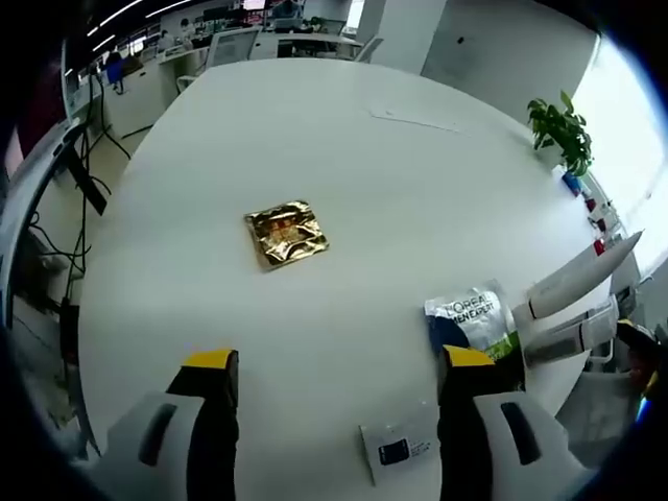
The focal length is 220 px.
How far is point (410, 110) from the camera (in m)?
0.412
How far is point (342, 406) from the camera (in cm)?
13.0
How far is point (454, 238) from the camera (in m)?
0.227
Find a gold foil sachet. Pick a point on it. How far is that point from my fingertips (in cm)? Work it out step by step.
Where the fingertips would meet: pixel (334, 335), depth ≈ 12.4 cm
Gold foil sachet: pixel (286, 232), depth ≈ 19.4 cm
Forward = object depth − fingertip depth = 19.4 − 12.4 = 7.0 cm
Right of the fingertips ≈ -4.4 cm
Down from the fingertips ≈ -6.7 cm
Distance = √(forward² + right² + down²) = √(7.0² + (-4.4)² + (-6.7)²) = 10.6 cm
